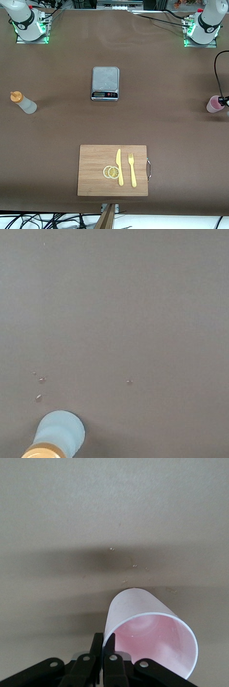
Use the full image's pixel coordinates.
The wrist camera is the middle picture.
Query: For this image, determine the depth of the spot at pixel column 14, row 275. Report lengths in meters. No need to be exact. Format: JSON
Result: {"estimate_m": 0.56}
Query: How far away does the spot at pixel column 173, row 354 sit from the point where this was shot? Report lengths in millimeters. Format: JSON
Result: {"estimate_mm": 555}
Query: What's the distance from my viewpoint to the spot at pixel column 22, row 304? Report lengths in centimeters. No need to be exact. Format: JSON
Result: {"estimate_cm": 56}
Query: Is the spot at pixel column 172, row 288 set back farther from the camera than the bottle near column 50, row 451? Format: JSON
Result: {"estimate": true}
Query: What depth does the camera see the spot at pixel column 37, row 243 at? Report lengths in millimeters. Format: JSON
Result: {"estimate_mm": 557}
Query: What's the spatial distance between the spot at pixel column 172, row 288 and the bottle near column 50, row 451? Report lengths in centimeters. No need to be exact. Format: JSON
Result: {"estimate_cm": 29}
